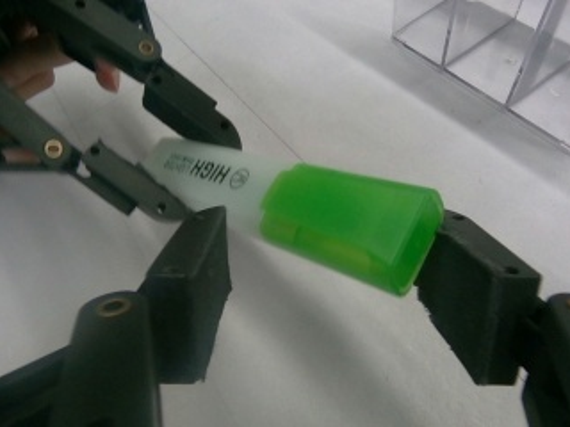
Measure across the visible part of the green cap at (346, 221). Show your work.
True span ≈ 2.4 cm
Edge pixels: (328, 266), (366, 176)
Span in the image = √((366 - 328)² + (266 - 176)²) = 98 px
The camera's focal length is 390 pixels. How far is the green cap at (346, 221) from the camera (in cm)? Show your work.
Distance = focal length × true span / span in the image = 390 × 2.4 / 98 = 9.6 cm
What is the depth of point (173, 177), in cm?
13.7
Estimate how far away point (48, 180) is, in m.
0.227
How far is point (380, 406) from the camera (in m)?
0.142
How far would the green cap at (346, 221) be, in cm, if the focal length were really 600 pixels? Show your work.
Distance = focal length × true span / span in the image = 600 × 2.4 / 98 = 14.7 cm
